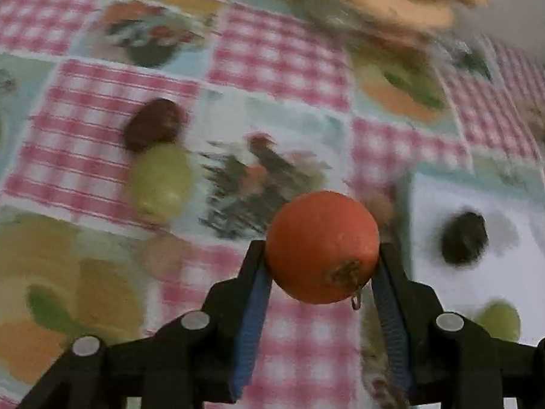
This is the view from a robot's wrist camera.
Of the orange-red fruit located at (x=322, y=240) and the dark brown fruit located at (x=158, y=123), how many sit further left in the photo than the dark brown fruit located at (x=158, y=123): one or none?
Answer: none
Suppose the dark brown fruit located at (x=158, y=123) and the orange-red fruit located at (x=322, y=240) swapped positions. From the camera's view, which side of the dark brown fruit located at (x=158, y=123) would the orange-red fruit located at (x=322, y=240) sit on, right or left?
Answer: left
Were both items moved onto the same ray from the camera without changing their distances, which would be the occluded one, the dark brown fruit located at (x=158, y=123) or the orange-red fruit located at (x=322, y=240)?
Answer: the dark brown fruit
